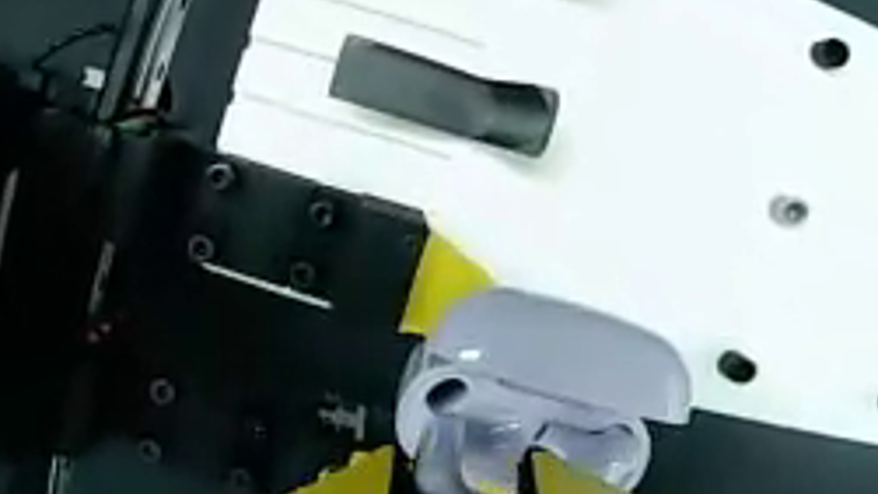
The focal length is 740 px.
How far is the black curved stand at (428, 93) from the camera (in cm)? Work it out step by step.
Real span: about 6.8 cm
Endpoints: (334, 67), (550, 127)
Apparent span = sqrt((550 - 334)^2 + (127 - 67)^2) = 224 px
Depth = focal length * real span / apparent span = 740 * 6.8 / 224 = 22.5 cm
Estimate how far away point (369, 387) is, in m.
0.136
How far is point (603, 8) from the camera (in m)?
0.249
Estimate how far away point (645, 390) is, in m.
0.118
